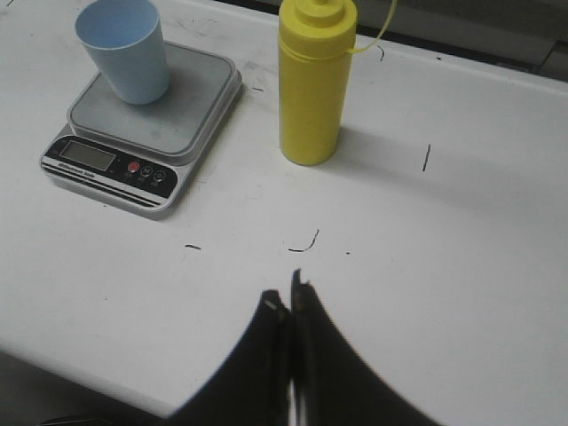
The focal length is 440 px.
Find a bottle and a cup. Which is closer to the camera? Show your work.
Bottle: at (316, 28), depth ≈ 32.7 cm
Cup: at (119, 31), depth ≈ 42.9 cm
Depths: 32.7 < 42.9
Answer: bottle
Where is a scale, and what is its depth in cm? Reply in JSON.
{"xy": [127, 155], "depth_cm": 44.4}
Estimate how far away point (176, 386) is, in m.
0.355
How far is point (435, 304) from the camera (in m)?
0.389
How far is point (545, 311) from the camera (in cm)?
38.7
